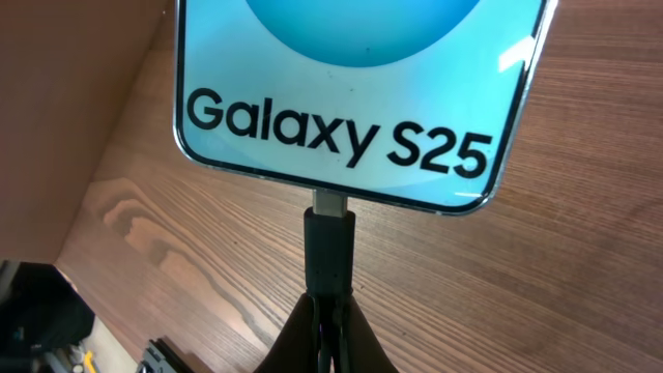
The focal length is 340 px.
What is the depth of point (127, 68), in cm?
71.7
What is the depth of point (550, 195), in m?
0.306
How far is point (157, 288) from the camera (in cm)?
53.3
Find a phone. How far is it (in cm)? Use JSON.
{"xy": [350, 97], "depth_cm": 6.4}
